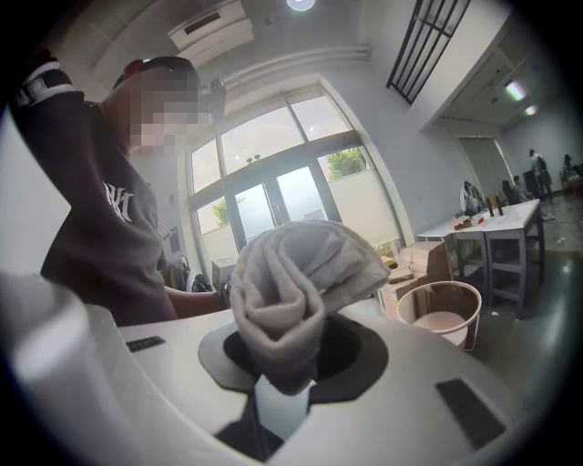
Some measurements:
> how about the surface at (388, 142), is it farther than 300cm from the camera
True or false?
false
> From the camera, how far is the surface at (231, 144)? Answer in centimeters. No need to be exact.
Looks like 245cm.
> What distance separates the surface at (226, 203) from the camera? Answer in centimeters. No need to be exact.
Maybe 229cm.
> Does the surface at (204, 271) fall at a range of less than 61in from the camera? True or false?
false
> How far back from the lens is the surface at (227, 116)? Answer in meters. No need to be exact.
It's 2.51m away.
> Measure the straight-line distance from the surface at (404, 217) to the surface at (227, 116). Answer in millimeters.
Around 4217mm.
